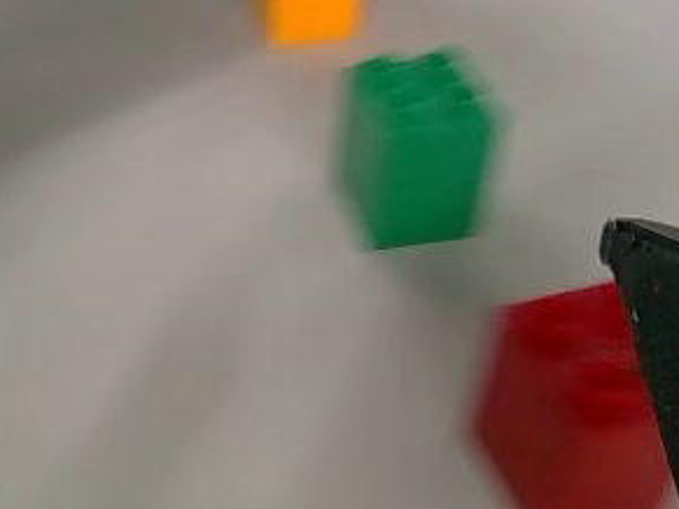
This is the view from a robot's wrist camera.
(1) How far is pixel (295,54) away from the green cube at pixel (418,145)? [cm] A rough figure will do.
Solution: 10
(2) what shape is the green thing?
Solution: Rectangular block, studs on top
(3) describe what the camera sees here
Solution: A blurry view of green, red and orange toy blocks on a pale surface, with a dark gripper part at the right edge.
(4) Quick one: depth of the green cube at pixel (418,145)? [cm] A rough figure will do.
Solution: 22
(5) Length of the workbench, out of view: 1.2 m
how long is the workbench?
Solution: 1.2 m
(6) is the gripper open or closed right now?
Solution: Can't tell, only one dark part of it is visible at the right edge.
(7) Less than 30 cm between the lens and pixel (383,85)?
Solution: Yes.
